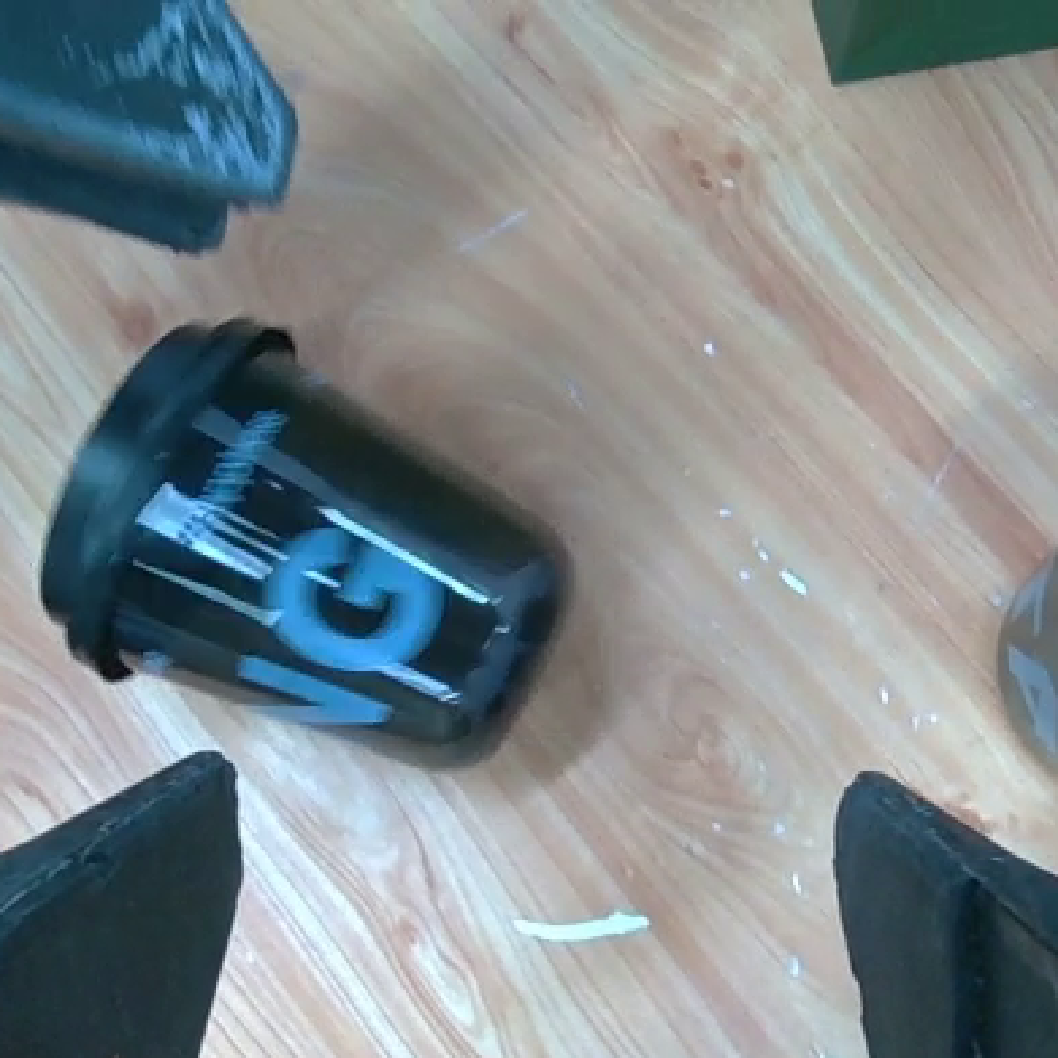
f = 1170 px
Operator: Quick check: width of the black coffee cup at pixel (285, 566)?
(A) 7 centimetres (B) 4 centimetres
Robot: (A)
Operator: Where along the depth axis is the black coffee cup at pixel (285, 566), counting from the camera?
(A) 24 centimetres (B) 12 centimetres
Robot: (A)
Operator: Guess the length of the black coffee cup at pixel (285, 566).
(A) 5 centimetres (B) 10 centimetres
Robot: (B)
